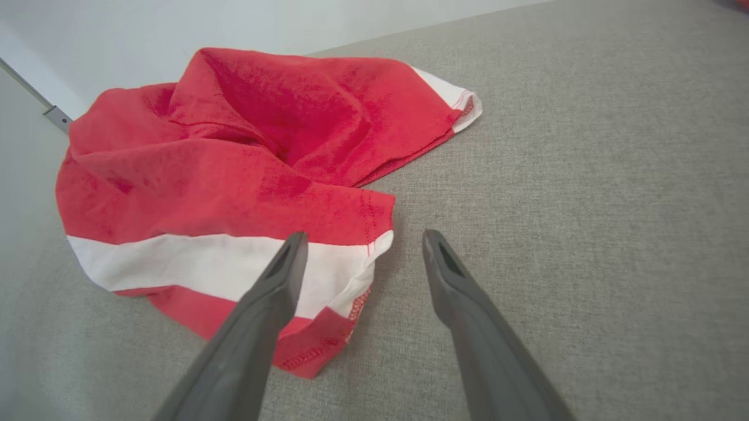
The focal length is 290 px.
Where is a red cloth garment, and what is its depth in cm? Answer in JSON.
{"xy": [219, 161], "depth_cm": 17.1}
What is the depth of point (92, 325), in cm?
19.4
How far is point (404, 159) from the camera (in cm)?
18.5
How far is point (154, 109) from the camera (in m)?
0.22
